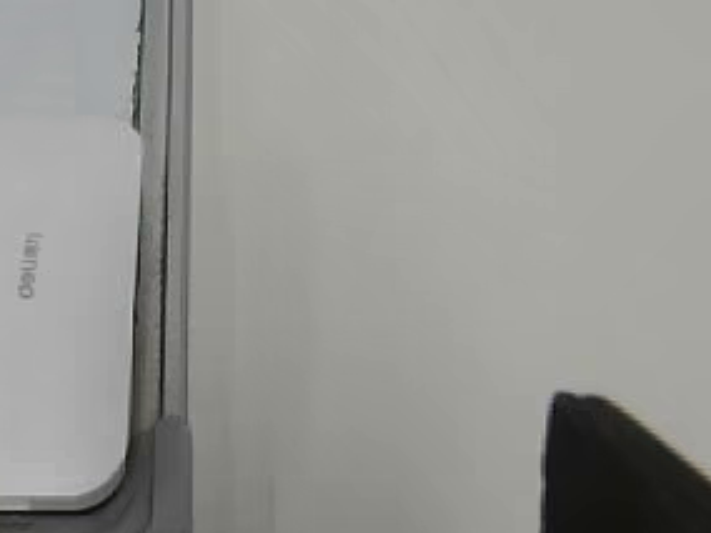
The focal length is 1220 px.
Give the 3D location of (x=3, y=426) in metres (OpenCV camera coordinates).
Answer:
(-0.095, 0.043, 0.326)

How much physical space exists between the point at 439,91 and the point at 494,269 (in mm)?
79

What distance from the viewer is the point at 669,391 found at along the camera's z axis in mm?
384

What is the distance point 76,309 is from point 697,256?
20.3cm

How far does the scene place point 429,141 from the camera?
43.3cm

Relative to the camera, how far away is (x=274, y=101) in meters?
0.44

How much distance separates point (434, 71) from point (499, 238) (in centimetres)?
7.7

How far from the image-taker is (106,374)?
1.117 feet

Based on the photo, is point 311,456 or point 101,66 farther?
point 101,66

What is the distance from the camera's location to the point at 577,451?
0.369 feet

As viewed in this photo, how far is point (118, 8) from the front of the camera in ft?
1.46

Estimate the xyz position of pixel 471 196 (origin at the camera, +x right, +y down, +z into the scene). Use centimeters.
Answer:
(3.9, -2.4, 42.0)

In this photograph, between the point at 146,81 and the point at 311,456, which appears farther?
the point at 146,81

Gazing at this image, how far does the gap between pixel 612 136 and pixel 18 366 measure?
224 millimetres

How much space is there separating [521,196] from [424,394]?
0.09 metres

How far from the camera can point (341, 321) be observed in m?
0.39

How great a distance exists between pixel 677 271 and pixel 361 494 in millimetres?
133

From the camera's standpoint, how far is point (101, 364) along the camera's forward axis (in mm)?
342

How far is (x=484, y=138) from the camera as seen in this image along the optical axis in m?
0.44

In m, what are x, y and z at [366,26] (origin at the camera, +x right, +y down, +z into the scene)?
(0.004, -0.091, 0.463)

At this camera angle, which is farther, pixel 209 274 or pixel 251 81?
pixel 251 81
